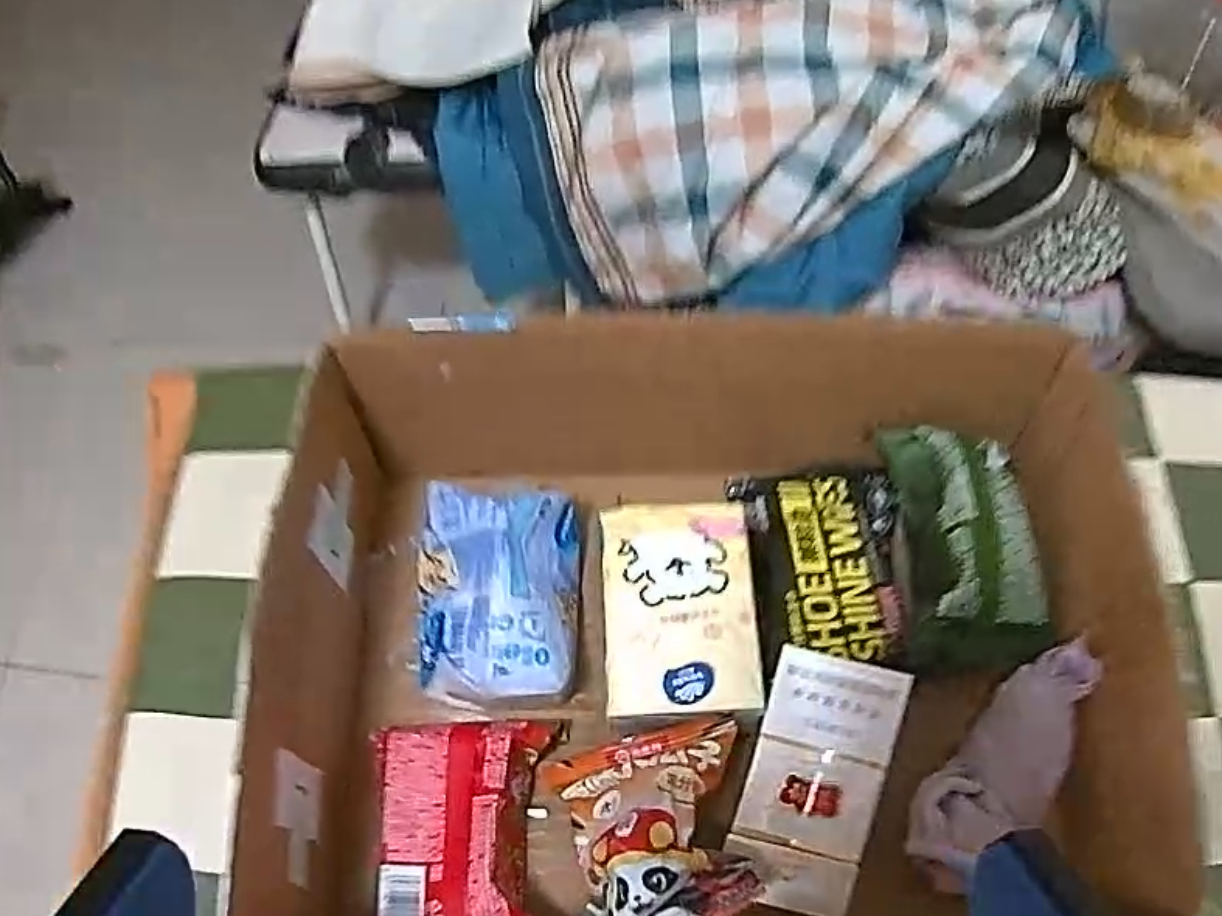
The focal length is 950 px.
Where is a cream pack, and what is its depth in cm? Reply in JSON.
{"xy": [676, 606], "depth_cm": 39.2}
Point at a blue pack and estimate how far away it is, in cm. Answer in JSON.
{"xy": [496, 606], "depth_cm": 39.1}
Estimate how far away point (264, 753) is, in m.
0.33
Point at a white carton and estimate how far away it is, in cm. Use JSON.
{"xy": [817, 773], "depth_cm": 37.4}
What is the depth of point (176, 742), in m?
0.43
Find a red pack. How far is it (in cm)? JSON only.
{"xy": [447, 846], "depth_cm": 36.1}
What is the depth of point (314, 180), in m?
1.06
